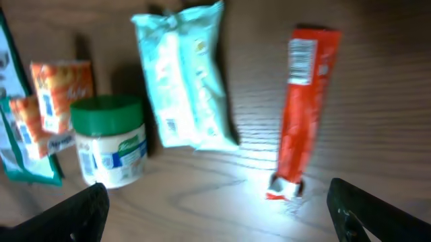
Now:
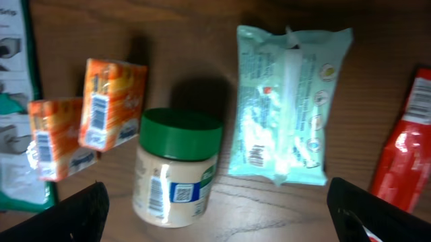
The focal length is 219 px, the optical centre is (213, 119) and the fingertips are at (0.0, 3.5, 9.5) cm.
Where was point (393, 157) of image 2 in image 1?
[287, 120]
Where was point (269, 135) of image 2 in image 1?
[174, 109]
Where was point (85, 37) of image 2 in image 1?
[47, 43]
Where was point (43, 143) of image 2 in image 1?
[24, 131]
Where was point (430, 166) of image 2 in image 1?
[315, 125]
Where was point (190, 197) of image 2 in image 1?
[111, 165]
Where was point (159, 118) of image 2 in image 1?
[85, 105]
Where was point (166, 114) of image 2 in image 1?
[92, 100]
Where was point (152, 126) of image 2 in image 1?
[77, 112]
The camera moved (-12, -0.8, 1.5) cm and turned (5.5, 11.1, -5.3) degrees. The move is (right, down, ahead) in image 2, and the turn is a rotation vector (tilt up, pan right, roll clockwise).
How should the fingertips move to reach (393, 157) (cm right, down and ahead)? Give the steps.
Same point in image 1: (287, 120)
Lens distortion: small
Without the rotation = (287, 120) rotated by (-5.5, -11.1, 5.3) degrees = (241, 145)
Parallax in x = 241 - 393 = -152 px
Pixels from centre = 241 - 213 = 28 px
Depth = (focal length * move right - pixels from centre * move ahead) / parallax = (219 * (-12) - 28 * 1.5) / (-152) = (-2628 - 42) / (-152) = -2670 / (-152) = 17.6 cm
Right of the camera ≈ 14.7 cm
Down from the camera ≈ 3.1 cm
Offset = (right, down, depth) - fingertips = (14.7, 3.1, 17.6) - (0.0, 3.5, 9.5) = (14.7, -0.4, 8.1) cm
Between the fingers? no
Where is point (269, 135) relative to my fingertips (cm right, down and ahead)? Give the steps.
Same point in image 1: (174, 109)
Lens distortion: small
Without the rotation = (174, 109) rotated by (-5.5, -11.1, 5.3) degrees = (128, 124)
Parallax in x = 128 - 269 = -141 px
Pixels from centre = 128 - 213 = -85 px
Depth = (focal length * move right - pixels from centre * move ahead) / parallax = (219 * (-12) - (-85) * 1.5) / (-141) = (-2628 - (-127.5)) / (-141) = -2500.5 / (-141) = 17.7 cm
Right of the camera = (x - centre x) * depth / focal length = (269 - 213) * 17.7 / 219 = 4.5 cm
Down from the camera = (y - centre y) * depth / focal length = (135 - 119) * 17.7 / 219 = 1.3 cm
Offset = (right, down, depth) - fingertips = (4.5, 1.3, 17.7) - (0.0, 3.5, 9.5) = (4.5, -2.2, 8.2) cm
Between the fingers? no
